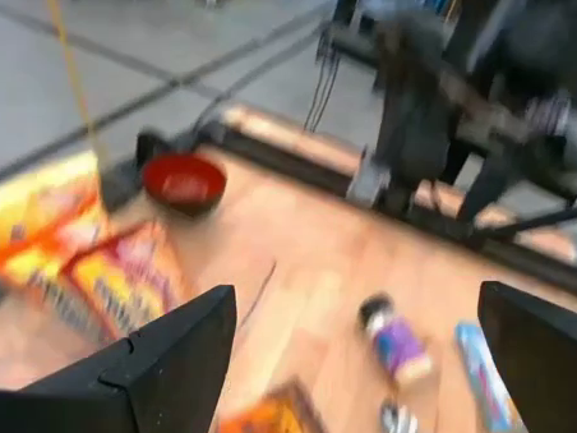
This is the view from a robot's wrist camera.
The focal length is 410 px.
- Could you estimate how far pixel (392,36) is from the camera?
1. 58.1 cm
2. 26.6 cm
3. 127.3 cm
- 2
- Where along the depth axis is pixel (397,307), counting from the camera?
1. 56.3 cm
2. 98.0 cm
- 1
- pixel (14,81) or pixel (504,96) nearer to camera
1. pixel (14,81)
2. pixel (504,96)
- 2
